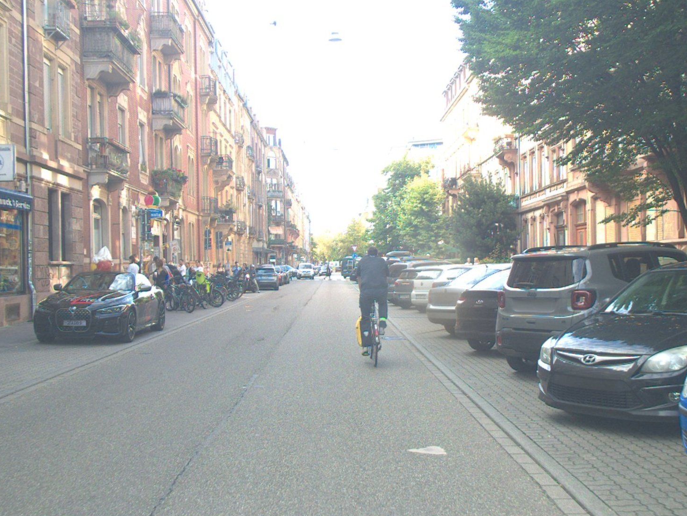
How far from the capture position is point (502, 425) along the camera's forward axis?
7.41 metres

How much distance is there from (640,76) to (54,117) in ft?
54.3

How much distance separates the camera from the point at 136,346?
48.0 feet

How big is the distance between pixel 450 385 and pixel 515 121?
1154cm

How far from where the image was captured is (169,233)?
3799cm

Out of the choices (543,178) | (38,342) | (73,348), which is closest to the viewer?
(73,348)

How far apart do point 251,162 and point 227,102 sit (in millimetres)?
13558

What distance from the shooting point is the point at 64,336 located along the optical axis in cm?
1440

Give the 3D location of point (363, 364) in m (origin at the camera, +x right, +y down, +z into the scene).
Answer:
(0.33, 1.61, 12.00)

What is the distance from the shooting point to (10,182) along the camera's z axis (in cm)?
1735

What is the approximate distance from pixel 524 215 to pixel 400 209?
26.9 metres

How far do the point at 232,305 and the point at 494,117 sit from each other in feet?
53.2

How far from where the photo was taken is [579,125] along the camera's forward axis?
16.6m

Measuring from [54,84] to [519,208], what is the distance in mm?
32382

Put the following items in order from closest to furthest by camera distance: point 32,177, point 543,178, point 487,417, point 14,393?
point 487,417 → point 14,393 → point 32,177 → point 543,178

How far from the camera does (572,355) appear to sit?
7.15 meters

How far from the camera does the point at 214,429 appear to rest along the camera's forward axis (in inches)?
285

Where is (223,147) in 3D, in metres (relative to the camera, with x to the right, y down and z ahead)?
(-9.03, -7.91, 57.52)

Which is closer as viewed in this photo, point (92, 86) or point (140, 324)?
point (140, 324)

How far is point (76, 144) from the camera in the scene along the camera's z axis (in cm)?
2383

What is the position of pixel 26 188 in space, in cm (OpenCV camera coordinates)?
(-829, -173, 1995)

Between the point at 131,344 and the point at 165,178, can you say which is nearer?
the point at 131,344

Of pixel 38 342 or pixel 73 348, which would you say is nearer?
pixel 73 348
